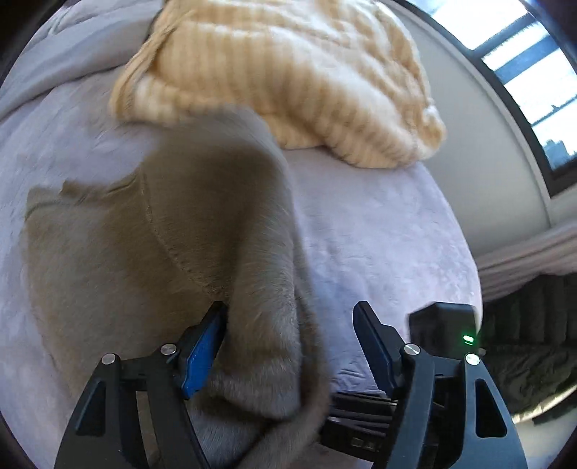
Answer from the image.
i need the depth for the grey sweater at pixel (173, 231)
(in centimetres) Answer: 14.7 cm.
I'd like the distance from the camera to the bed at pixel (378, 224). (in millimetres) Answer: 277 mm.
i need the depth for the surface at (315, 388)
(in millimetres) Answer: 116 mm.
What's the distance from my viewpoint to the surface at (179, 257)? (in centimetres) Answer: 14.9 cm.
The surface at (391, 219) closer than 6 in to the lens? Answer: No.
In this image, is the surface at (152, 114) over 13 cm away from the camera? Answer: Yes.
